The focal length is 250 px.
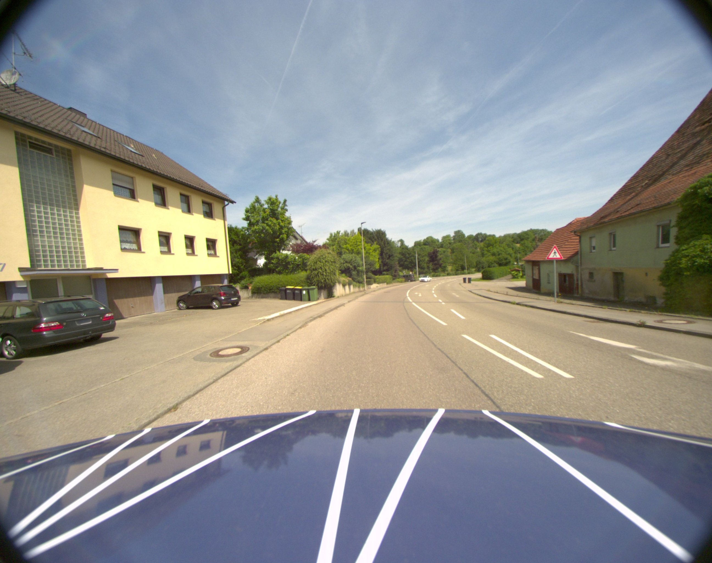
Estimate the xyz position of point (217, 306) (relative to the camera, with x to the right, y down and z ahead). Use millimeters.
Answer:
(-8052, 1282, 14373)

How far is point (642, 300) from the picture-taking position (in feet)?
42.3

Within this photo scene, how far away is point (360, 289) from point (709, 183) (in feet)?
81.8

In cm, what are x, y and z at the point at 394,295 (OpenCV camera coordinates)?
(369, 112, 2487)

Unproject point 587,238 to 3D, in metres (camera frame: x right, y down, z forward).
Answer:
(16.64, -3.30, 18.09)

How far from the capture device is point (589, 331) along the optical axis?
774 cm

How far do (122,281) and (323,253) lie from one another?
1139cm

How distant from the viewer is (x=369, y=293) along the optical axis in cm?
2717

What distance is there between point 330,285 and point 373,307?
5.24m

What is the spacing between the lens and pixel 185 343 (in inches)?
280

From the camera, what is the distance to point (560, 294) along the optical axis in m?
22.3

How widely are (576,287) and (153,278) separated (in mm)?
29279

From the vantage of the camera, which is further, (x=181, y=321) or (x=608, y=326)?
(x=181, y=321)

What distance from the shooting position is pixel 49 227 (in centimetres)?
1048

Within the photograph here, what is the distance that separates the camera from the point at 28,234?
9952mm

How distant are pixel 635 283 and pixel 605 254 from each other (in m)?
3.46

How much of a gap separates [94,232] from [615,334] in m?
20.5

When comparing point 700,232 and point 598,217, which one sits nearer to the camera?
point 700,232

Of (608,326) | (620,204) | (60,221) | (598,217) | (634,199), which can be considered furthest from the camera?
(598,217)

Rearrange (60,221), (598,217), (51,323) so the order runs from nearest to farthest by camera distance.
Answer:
(51,323)
(60,221)
(598,217)

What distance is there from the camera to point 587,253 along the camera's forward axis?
18.1 m

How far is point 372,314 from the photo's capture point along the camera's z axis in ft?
40.4
